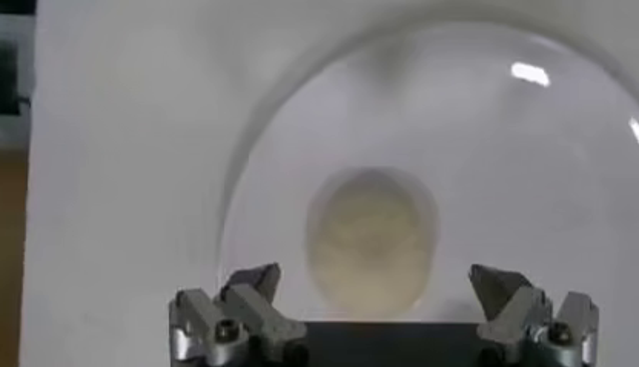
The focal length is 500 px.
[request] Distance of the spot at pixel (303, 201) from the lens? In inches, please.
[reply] That's 13.1 inches.
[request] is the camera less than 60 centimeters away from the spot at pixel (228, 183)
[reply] Yes
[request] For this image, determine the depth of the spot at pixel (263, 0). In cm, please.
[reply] 34.0 centimeters, roughly.
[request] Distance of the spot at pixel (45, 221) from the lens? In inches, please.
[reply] Depth: 13.7 inches.
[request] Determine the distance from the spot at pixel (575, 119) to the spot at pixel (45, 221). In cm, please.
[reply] roughly 36.1 centimeters
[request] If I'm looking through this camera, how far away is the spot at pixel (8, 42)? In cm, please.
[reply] About 83.2 centimeters.
